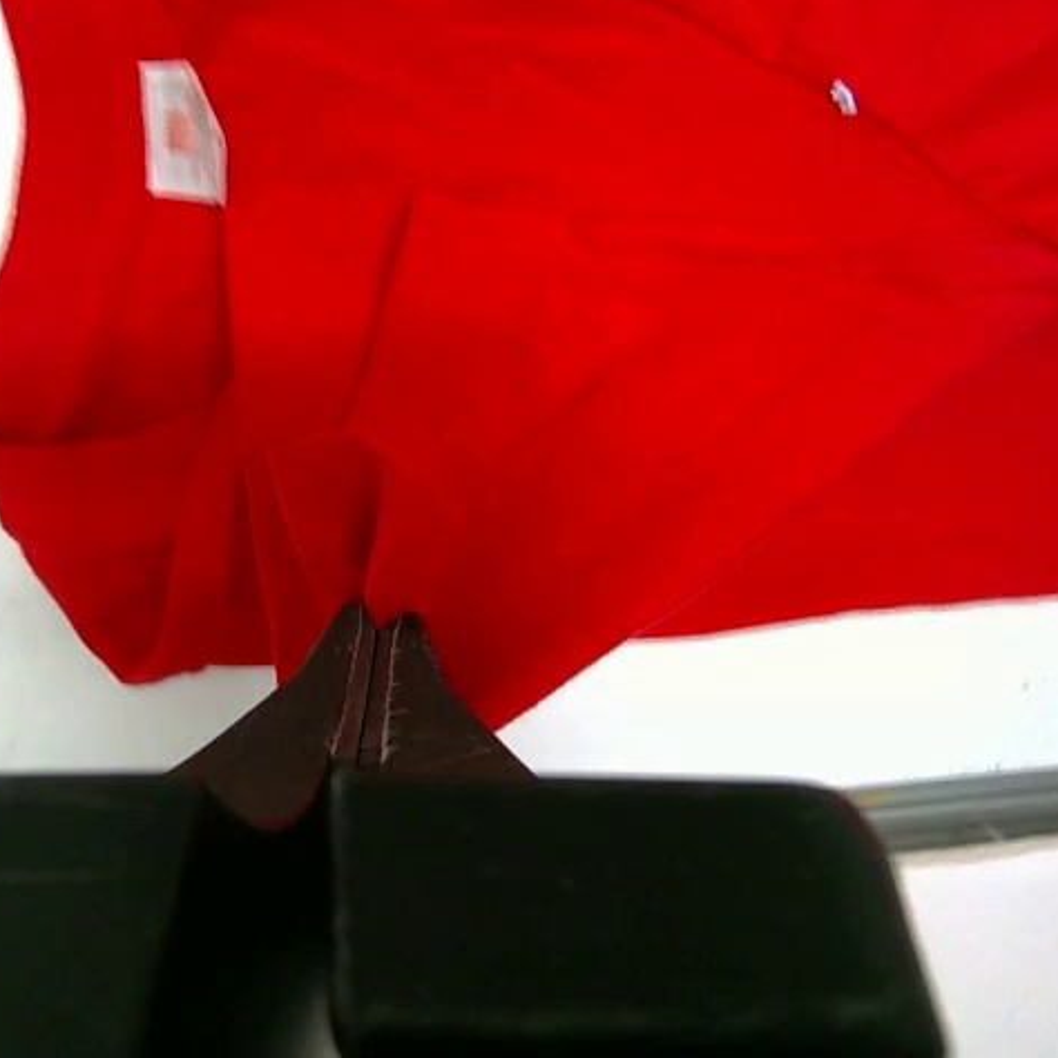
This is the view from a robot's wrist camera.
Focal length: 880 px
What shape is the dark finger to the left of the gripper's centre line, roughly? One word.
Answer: Triangular
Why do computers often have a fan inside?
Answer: It moves air over hot parts like the processor to keep them from overheating.
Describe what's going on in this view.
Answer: A dark two-fingered gripper is pinching the edge of a piece of red fabric. The fabric is spread with folds over a white surface, and a grey strip runs along the lower right.
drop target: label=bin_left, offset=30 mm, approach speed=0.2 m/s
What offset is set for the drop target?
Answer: 30 mm
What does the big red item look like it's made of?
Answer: It looks like soft, thin fabric.
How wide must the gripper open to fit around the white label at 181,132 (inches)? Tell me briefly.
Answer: To fit around the white label at 181,132, the fingers should spread 0.6 inches.
